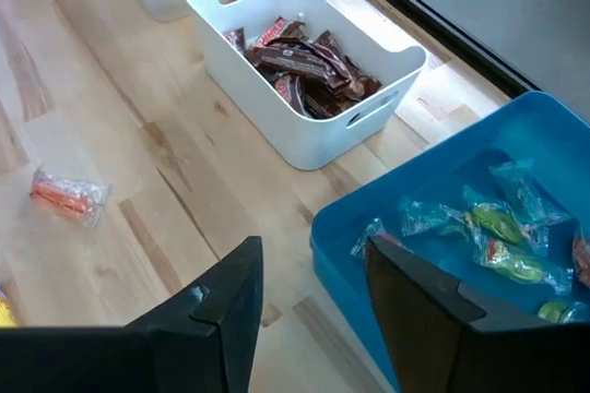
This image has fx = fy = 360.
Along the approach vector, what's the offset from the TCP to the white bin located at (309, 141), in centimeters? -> Around 18.1 centimeters
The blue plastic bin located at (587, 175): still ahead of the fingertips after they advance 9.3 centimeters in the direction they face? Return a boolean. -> True
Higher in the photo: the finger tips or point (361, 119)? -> Point (361, 119)
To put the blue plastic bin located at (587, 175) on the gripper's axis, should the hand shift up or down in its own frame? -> Down
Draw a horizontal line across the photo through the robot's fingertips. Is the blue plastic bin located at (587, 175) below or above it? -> Above
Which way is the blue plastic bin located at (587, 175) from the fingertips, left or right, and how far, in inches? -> Right 9.7 inches
